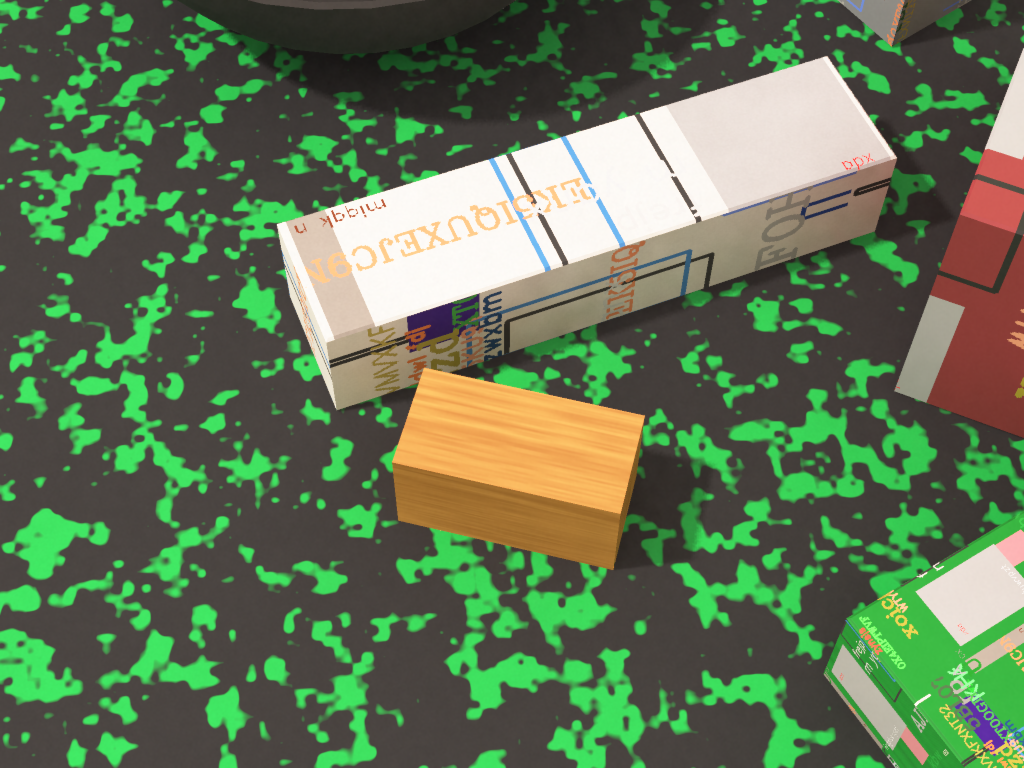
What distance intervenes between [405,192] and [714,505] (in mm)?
127

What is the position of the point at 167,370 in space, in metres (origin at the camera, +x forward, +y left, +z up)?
(0.498, 0.103, 0.004)

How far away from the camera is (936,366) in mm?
477

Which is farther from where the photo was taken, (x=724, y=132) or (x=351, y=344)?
(x=724, y=132)

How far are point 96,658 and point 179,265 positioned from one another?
131 millimetres

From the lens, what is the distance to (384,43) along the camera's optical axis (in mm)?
519

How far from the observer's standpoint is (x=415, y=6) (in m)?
0.497

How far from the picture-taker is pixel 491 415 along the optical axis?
45.1 cm

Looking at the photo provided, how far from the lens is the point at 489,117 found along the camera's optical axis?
1.812 ft

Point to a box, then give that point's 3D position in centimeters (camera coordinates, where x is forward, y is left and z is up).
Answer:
(583, 229), at (48.0, -2.1, 4.4)

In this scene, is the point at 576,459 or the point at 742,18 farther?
the point at 742,18

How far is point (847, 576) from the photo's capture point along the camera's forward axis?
1.517ft

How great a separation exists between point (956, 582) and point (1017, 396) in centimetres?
7.6

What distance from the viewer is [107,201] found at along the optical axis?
53.2cm

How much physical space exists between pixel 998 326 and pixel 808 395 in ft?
0.210

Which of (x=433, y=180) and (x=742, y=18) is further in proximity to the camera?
(x=742, y=18)

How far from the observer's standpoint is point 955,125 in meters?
0.552

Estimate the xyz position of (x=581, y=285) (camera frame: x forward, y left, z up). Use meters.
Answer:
(0.486, -0.020, 0.029)
